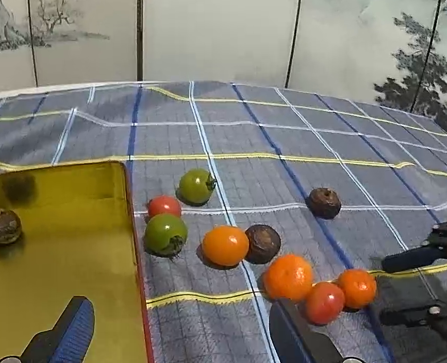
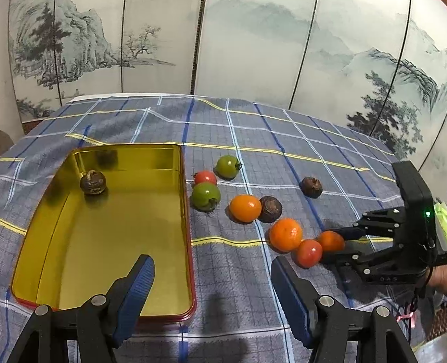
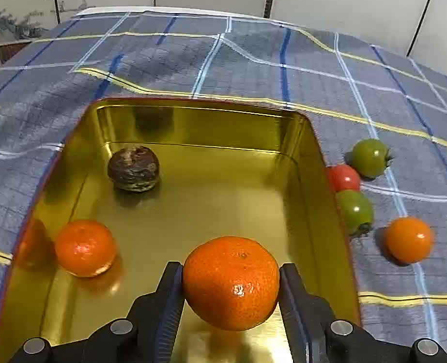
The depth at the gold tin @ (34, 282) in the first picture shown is 8.8 in.
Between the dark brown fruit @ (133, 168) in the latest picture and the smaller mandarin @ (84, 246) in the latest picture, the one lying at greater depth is the dark brown fruit.
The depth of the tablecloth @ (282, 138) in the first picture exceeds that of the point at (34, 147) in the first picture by 4.8 in.
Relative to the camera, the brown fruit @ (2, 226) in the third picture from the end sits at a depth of 9.4 in.
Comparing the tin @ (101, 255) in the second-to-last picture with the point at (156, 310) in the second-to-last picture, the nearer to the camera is the point at (156, 310) in the second-to-last picture.
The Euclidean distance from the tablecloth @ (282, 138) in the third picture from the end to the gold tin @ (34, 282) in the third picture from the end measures 16.0 in.
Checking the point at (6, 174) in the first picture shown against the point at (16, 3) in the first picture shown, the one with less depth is the point at (6, 174) in the first picture shown.
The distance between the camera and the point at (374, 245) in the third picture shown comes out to 8.1 in.
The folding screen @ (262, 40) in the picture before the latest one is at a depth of 31.1 in.
